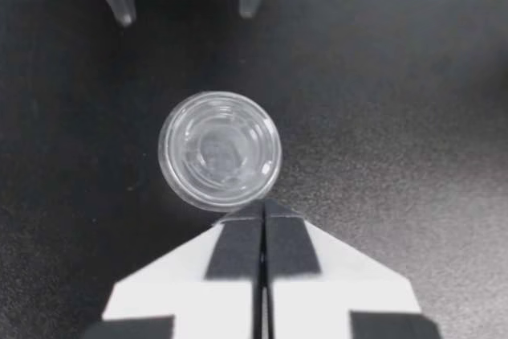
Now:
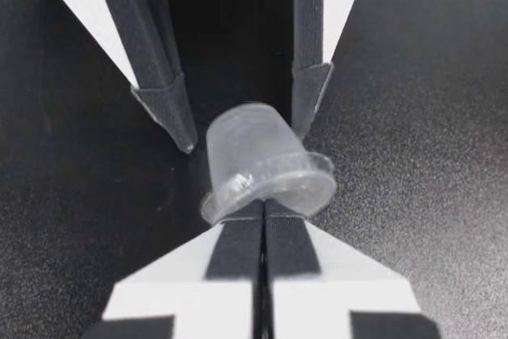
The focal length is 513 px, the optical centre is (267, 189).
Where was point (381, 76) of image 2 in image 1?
[331, 88]
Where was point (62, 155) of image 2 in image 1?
[47, 135]
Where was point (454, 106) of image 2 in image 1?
[391, 118]
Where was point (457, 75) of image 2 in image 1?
[395, 92]
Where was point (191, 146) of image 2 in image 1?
moved
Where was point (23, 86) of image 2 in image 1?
[16, 72]
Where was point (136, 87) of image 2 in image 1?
moved
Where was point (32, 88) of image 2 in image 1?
[23, 75]
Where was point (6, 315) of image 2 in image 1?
out of view
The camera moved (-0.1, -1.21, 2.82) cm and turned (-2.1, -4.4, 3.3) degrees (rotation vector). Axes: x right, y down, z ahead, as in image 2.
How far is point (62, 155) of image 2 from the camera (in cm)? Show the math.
Match in image 1: (47, 135)
Lens distortion: small
Without the rotation = (47, 135) rotated by (2.1, 4.4, -3.3) degrees = (88, 129)
Disparity in x = 88 − 62 = 26 px
Pixels from centre = 88 − 267 = -179 px
Depth = (focal length × move right − pixels from centre × move ahead) ÷ disparity = (513 × (-0.1) − (-179) × 2.82) ÷ 26 = (-51.3 − (-504.78)) ÷ 26 = 453.48 ÷ 26 = 17.4 cm
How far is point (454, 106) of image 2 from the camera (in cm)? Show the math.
Match in image 1: (391, 118)
Lens distortion: small
Without the rotation = (391, 118) rotated by (2.1, 4.4, -3.3) degrees = (429, 89)
Disparity in x = 429 − 454 = -25 px
Pixels from centre = 429 − 267 = 162 px
Depth = (focal length × move right − pixels from centre × move ahead) ÷ disparity = (513 × (-0.1) − 162 × 2.82) ÷ (-25) = (-51.3 − 456.84) ÷ (-25) = -508.14 ÷ (-25) = 20.3 cm
